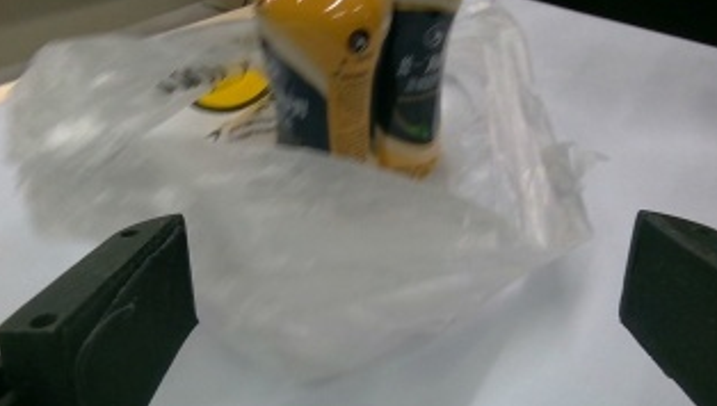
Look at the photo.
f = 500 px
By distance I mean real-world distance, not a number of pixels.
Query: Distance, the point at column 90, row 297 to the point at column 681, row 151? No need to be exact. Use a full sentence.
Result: The point at column 90, row 297 and the point at column 681, row 151 are 40 cm apart.
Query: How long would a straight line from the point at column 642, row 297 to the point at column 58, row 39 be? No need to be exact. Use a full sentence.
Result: The 3D distance between the point at column 642, row 297 and the point at column 58, row 39 comes to 174 cm.
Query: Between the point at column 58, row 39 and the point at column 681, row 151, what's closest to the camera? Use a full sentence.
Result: Between the point at column 58, row 39 and the point at column 681, row 151, the one closer to the camera is the point at column 681, row 151.
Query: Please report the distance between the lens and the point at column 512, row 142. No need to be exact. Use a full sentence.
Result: The depth of the point at column 512, row 142 is 34 cm.
